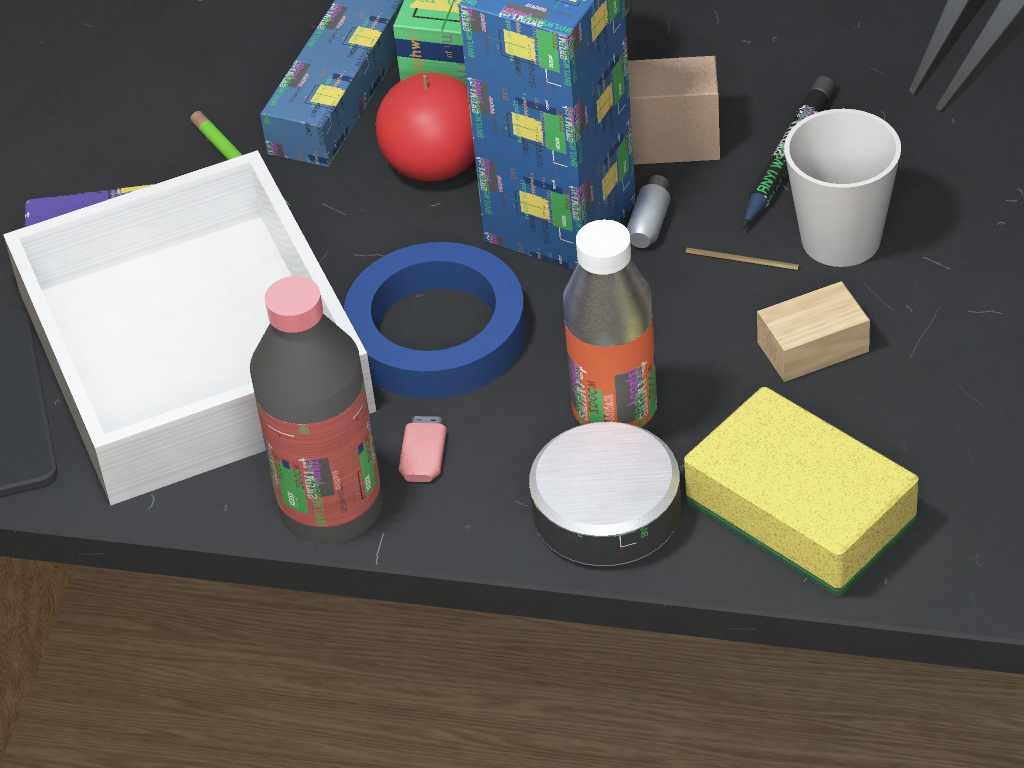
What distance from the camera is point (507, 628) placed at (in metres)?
2.55

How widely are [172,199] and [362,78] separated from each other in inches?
6.61

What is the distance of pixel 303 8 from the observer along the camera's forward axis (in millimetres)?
1956

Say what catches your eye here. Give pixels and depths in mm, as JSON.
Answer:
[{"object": "plug", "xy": [649, 212], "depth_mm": 1765}, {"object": "bottle", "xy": [610, 331], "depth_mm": 1585}]

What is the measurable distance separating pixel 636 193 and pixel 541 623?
822mm

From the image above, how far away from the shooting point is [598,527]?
62.07 inches

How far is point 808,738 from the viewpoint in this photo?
244.8 cm

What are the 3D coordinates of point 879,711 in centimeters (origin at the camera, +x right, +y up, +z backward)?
(31.8, -28.4, -246.2)

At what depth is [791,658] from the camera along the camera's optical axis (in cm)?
250.8

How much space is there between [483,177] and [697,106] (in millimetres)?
149

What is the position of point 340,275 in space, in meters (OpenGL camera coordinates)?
(-0.107, 0.068, -1.776)

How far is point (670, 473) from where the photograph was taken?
5.244 ft

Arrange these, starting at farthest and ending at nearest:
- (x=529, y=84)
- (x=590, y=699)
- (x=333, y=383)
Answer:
(x=590, y=699) → (x=529, y=84) → (x=333, y=383)

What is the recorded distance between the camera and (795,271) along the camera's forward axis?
1749mm

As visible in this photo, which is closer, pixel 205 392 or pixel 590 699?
pixel 205 392

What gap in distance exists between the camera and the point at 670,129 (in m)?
1.80

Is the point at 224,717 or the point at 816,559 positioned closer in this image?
the point at 816,559

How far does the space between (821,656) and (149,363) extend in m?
0.95
